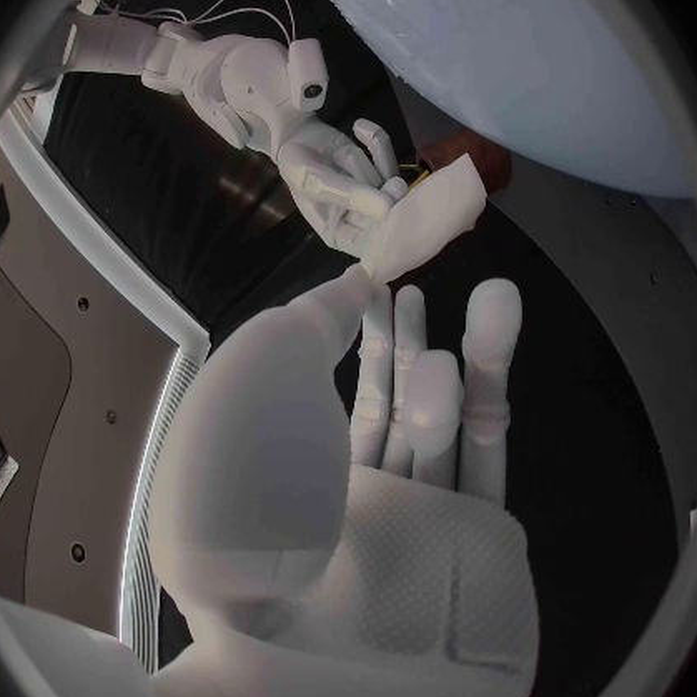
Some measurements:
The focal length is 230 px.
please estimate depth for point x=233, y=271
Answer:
approximately 129.1 centimeters
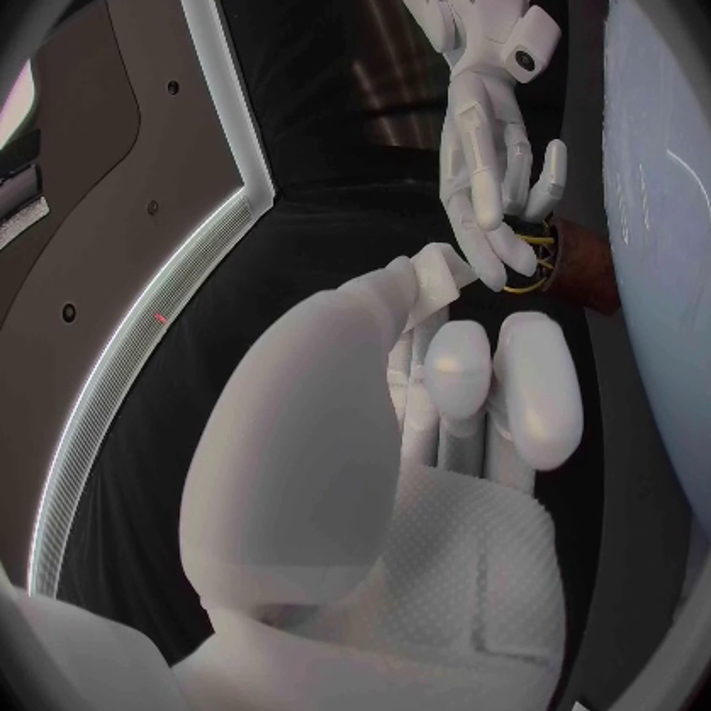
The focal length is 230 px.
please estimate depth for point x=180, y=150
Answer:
approximately 83.4 centimeters
